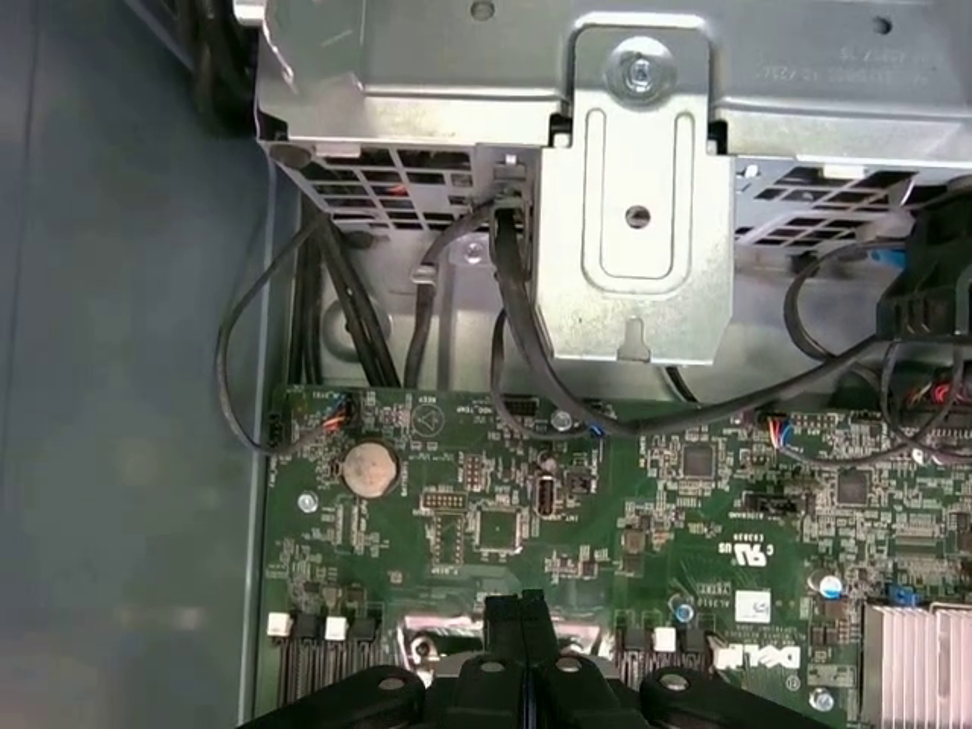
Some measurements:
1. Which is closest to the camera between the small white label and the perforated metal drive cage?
perforated metal drive cage
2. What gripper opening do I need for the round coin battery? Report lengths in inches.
0.8
